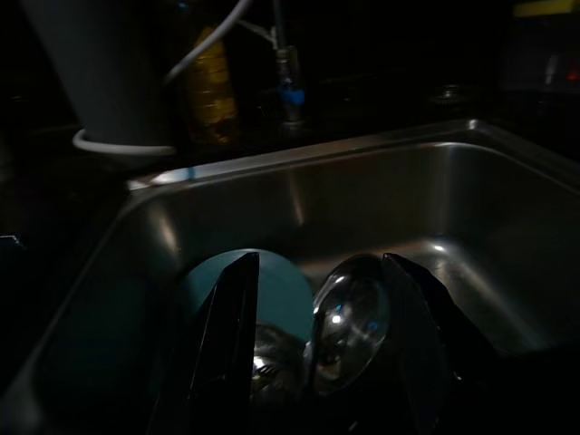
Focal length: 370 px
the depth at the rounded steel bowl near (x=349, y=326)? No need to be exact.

44cm, roughly.

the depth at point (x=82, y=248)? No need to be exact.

37cm, roughly.

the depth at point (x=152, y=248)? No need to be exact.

49cm, roughly.

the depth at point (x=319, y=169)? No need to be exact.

51cm, roughly.

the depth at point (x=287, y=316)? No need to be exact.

47cm, roughly.

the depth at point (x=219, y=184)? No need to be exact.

51cm, roughly.

